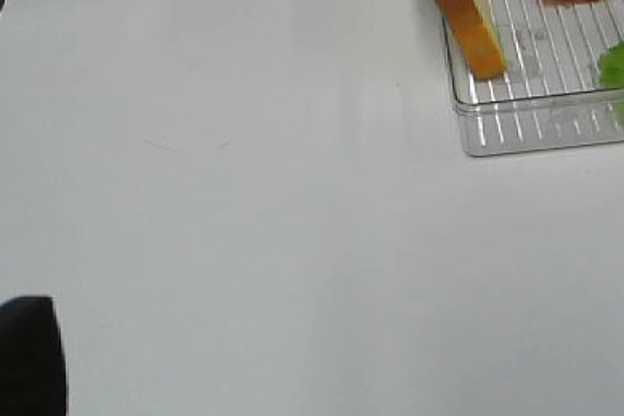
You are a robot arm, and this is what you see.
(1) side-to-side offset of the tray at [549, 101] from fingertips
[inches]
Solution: Just about 3.6 in right.
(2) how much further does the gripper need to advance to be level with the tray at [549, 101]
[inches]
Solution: Approx. 11.4 in.
